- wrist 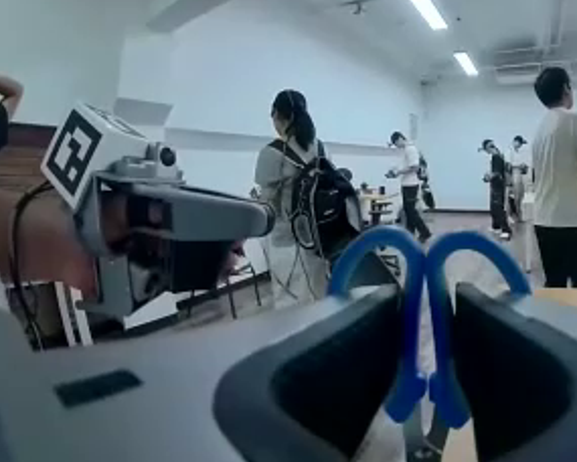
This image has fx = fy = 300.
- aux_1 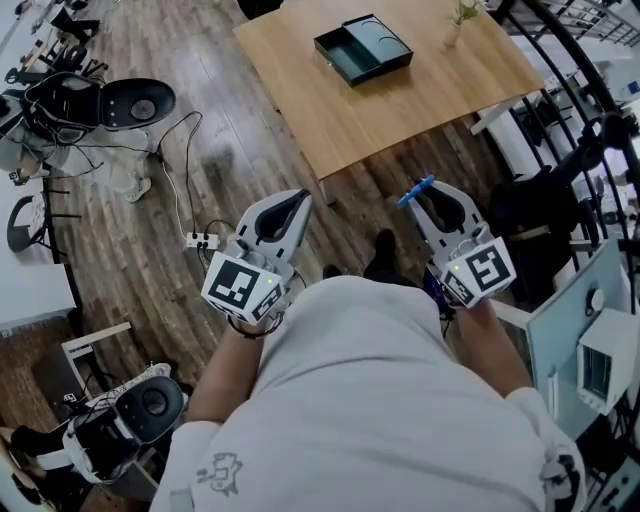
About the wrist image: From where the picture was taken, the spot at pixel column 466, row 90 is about 15.7 ft away.
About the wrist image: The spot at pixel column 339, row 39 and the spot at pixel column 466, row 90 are 10.1 ft apart.
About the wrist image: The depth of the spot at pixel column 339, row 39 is 11.8 ft.
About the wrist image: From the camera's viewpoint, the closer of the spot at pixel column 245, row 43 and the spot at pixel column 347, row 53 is the spot at pixel column 245, row 43.
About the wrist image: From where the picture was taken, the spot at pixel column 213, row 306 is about 9.4 ft away.
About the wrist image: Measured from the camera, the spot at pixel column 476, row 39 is 11.7 ft away.
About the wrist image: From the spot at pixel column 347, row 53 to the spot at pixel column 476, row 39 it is 7.4 ft.
